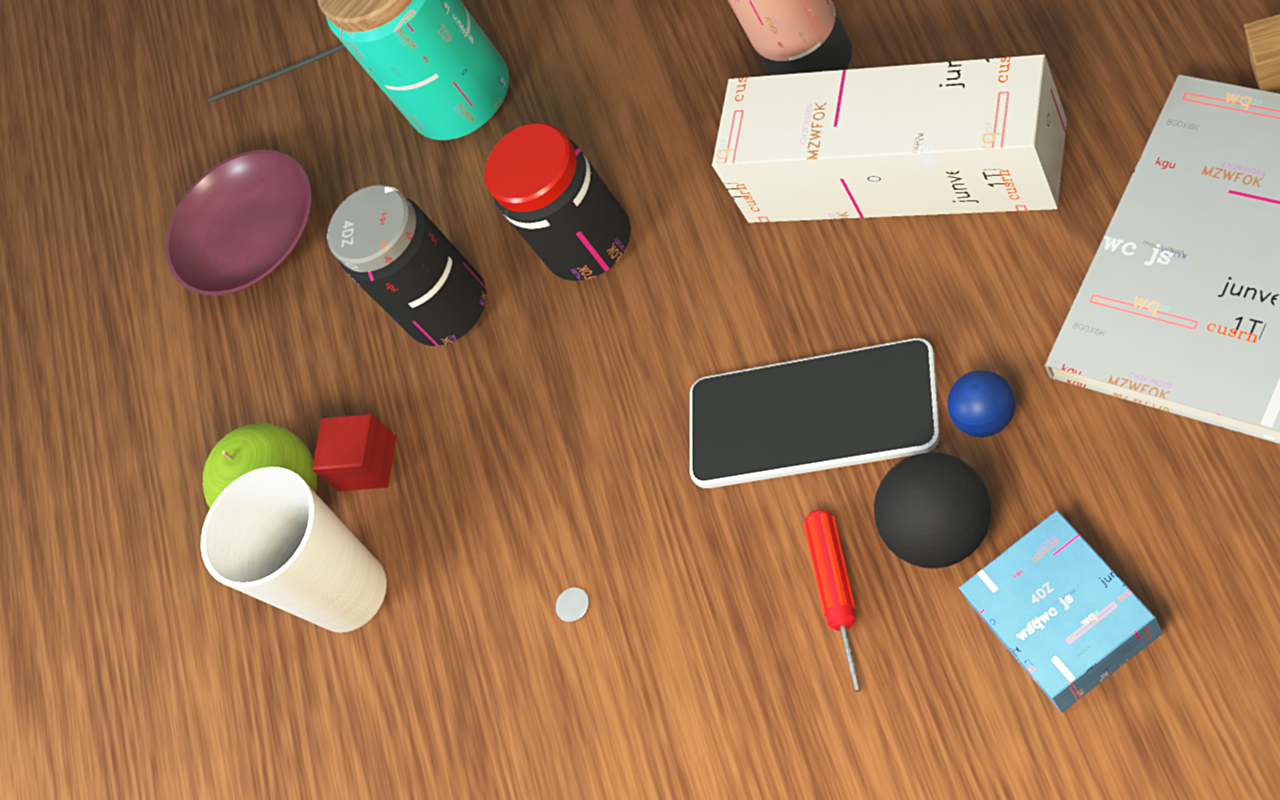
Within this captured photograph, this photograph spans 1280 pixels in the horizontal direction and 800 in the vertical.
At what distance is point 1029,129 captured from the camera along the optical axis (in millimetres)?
1136

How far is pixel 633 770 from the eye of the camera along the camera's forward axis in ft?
3.703

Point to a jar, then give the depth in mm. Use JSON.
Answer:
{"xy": [557, 201], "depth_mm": 1227}

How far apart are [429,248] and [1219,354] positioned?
502 millimetres

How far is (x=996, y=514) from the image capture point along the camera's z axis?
1113 mm

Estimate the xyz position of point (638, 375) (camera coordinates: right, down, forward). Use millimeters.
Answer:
(-1, -16, 1253)

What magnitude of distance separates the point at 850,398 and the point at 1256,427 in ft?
0.792

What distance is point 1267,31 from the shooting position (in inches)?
44.89

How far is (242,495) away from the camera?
1200 mm

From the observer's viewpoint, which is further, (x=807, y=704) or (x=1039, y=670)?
(x=807, y=704)

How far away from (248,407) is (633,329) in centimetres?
29.8

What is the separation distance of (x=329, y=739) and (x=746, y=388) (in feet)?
1.141

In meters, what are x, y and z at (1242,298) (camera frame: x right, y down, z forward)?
(0.346, -0.058, 1.096)

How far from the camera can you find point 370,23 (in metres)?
1.291

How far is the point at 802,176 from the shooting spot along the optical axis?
1.208 m

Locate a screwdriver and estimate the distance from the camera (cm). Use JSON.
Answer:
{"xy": [832, 579], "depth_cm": 111.5}

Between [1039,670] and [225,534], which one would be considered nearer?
[1039,670]

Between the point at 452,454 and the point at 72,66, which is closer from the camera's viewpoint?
the point at 452,454

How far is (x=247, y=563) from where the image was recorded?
1213 mm
